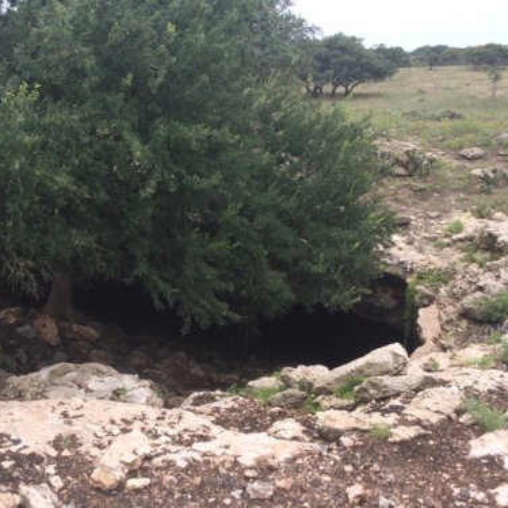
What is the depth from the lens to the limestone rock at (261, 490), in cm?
521.1
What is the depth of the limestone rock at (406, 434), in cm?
582.4
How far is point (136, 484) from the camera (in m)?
5.316
